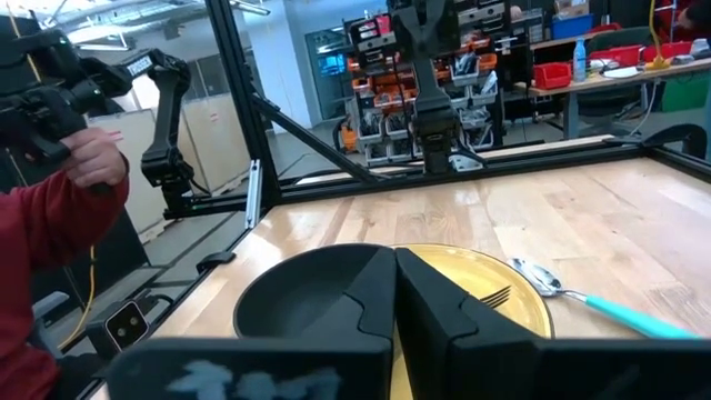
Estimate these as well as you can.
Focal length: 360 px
**From where the camera stands, is the red sleeve located at (44, 245) or point (186, 49) closer?**
The red sleeve located at (44, 245).

**What's the depth of point (203, 31) in this frame?**
4.4 metres.

**closer to camera: point (154, 278) or point (469, 87)?**
Point (469, 87).

**Tell which is farther away: point (514, 57) or point (547, 68).**
Point (514, 57).

**How far off is point (254, 127) from whoever took this picture?**
0.7 metres.

**Based on this photo, what's the distance between point (203, 31) and the red sleeve located at (44, 245)?**
4.6 metres.

**What distance separates point (514, 57) from point (186, 49)?**
3.8 metres.

